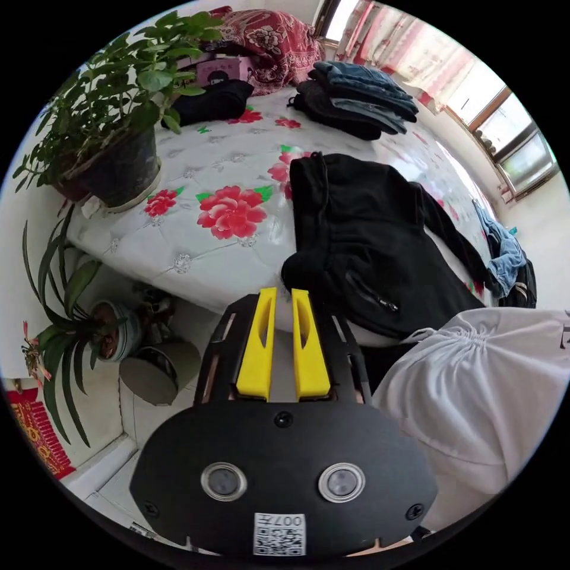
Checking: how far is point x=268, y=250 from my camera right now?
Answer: Somewhere near 31.0 centimeters.
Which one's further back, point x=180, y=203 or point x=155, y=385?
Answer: Point x=155, y=385 lies farther out.
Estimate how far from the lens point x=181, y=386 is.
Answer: Point x=181, y=386 sits about 67.9 centimeters away.
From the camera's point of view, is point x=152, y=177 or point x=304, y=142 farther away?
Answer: My answer is point x=304, y=142.
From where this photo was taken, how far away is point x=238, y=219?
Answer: The camera is 31.3 centimeters from point x=238, y=219.
